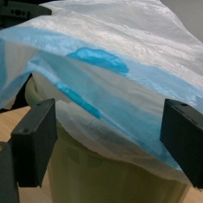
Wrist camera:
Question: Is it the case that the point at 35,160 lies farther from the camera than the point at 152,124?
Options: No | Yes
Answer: No

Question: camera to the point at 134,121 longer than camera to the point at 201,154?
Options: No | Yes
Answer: Yes

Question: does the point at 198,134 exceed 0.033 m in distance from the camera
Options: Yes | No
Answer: Yes

